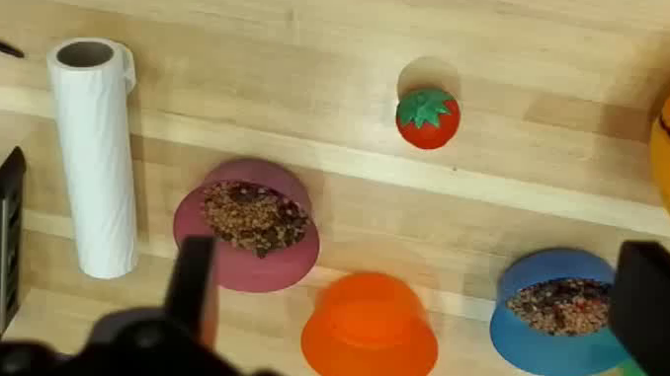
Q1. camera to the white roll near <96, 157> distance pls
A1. 21.4 in

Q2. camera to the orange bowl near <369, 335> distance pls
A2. 27.0 in

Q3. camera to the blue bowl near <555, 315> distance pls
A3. 24.9 in

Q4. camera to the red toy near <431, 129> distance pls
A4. 19.8 in

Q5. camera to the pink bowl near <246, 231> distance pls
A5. 24.1 in

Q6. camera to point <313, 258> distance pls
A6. 24.1 in

